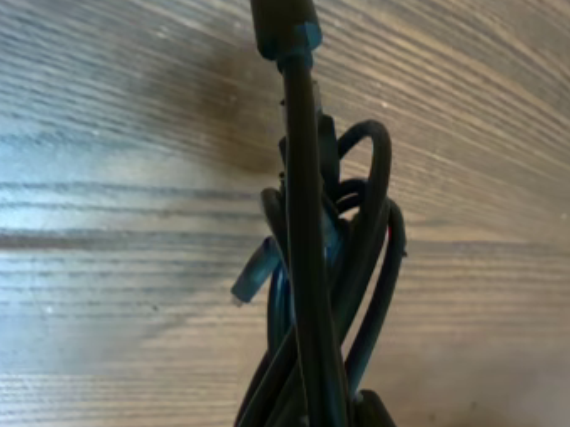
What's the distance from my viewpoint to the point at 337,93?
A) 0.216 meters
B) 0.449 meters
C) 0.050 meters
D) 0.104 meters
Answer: A
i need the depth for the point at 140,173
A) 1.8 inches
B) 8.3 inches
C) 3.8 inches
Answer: B
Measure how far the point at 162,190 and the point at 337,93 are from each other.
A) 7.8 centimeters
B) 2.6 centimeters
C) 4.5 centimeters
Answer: A
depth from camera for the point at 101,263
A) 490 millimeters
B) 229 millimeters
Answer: B
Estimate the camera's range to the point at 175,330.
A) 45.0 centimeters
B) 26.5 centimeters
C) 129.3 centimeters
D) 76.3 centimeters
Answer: B
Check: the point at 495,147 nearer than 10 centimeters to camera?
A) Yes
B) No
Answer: B
